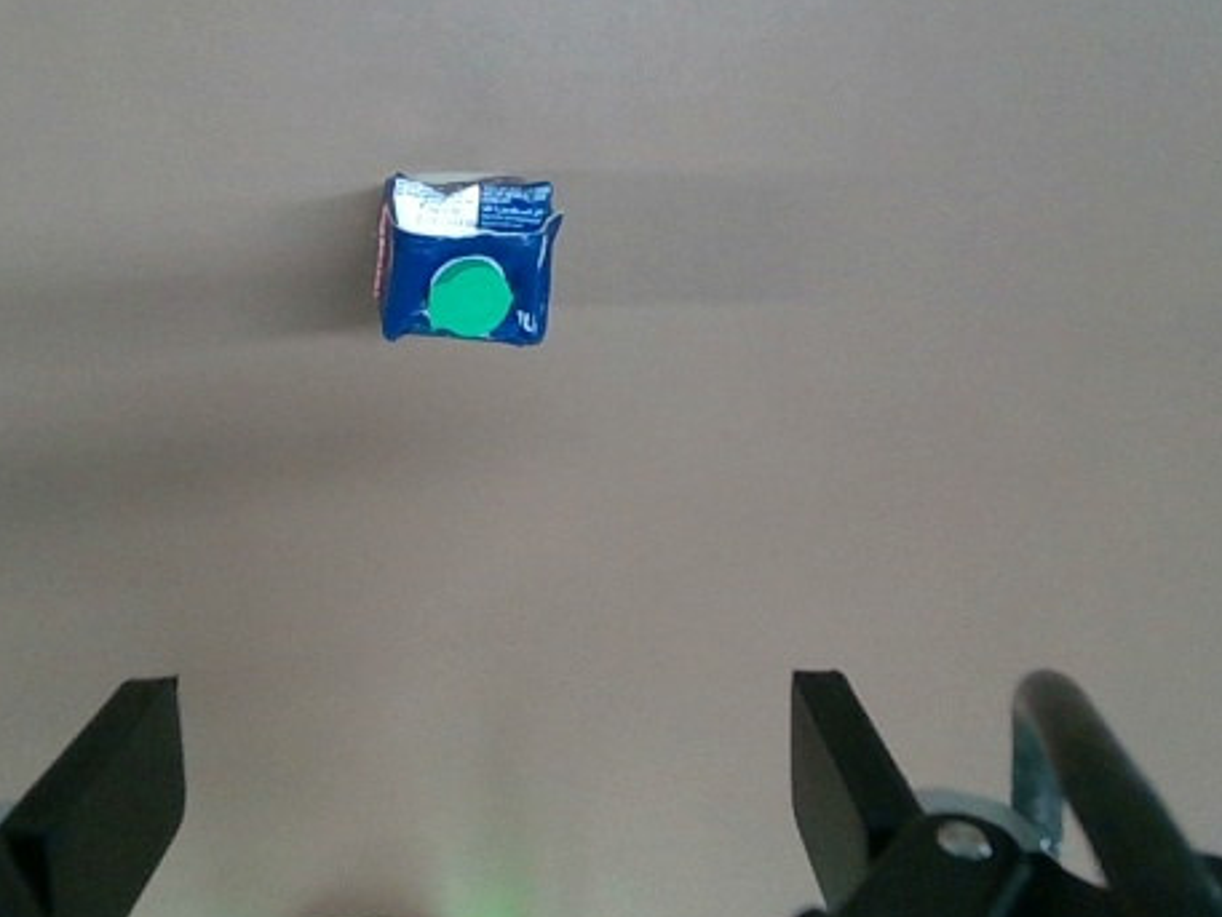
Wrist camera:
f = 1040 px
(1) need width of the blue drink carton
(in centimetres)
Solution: 7.0 cm
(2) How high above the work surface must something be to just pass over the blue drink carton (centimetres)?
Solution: 20.2 cm
